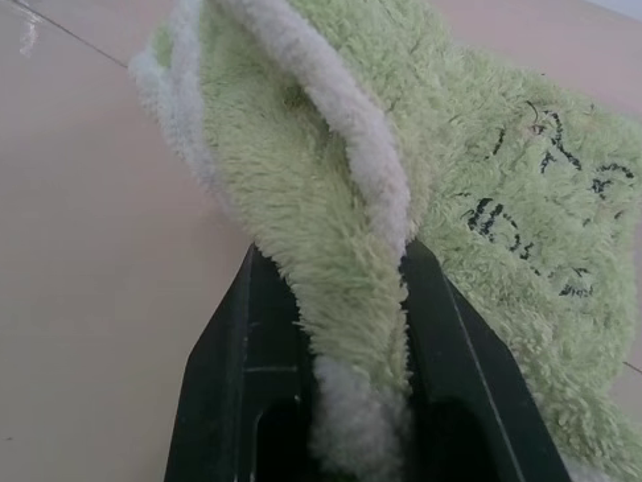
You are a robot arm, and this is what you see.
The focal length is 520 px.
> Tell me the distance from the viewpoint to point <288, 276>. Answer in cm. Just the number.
6.4
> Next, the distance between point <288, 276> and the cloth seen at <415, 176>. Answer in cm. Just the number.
2.8
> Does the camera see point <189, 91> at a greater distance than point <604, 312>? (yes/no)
No.
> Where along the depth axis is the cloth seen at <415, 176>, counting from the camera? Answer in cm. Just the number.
8.0
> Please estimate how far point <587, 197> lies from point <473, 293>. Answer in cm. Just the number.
4.0
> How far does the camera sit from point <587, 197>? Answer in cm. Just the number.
11.3
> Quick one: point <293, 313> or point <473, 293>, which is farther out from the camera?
point <473, 293>
